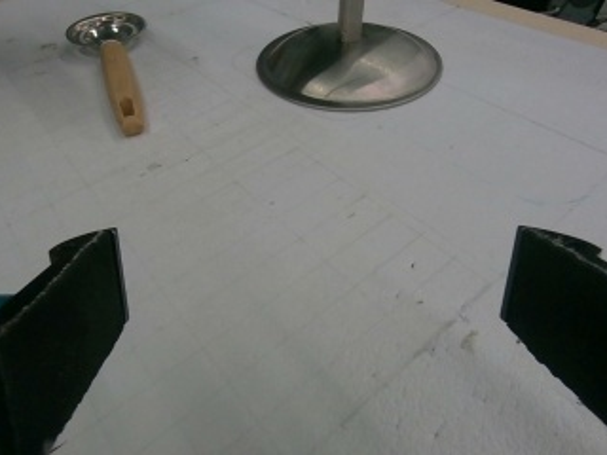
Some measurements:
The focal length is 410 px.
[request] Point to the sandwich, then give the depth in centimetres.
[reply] Sandwich not found.
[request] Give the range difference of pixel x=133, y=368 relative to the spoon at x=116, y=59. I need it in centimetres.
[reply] About -14.8 cm.
